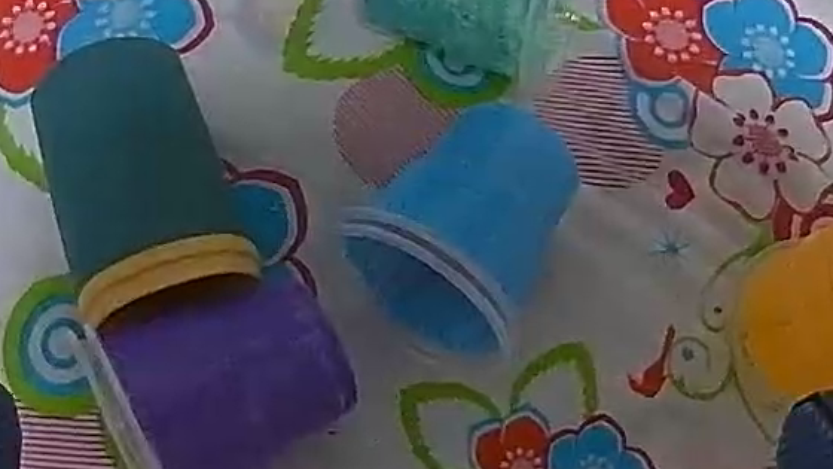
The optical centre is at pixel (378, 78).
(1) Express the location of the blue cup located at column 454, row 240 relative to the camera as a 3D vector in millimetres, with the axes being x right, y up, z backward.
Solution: (20, -39, -291)
